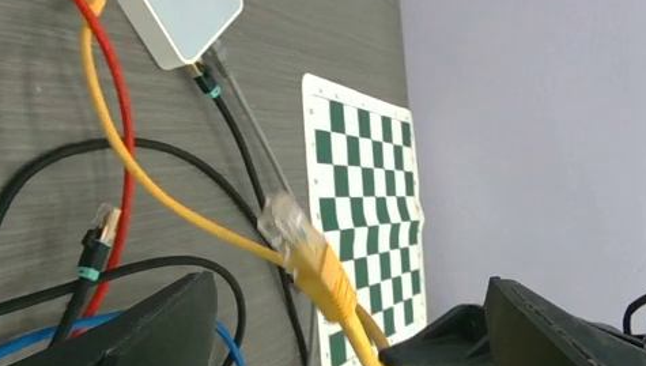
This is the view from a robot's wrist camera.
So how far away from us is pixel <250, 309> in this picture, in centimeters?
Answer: approximately 51.2 centimeters
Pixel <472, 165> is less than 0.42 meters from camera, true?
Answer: no
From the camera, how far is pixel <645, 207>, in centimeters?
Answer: approximately 80.0 centimeters
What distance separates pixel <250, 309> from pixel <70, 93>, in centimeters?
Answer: approximately 23.4 centimeters
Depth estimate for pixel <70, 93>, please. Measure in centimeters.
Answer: approximately 37.4 centimeters
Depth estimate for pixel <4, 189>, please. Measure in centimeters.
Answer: approximately 32.9 centimeters
